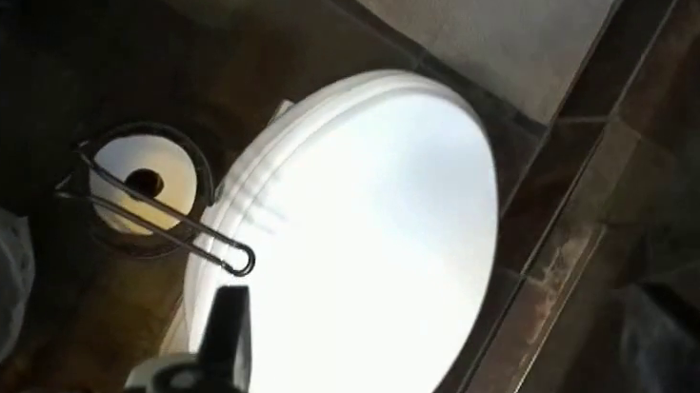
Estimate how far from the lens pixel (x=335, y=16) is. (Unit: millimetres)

1203

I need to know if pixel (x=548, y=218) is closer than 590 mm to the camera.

No

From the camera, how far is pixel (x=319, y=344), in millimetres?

832

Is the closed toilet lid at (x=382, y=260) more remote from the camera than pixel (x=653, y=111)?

No

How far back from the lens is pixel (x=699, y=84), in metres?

1.230

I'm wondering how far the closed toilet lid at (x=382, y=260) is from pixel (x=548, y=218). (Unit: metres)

0.457

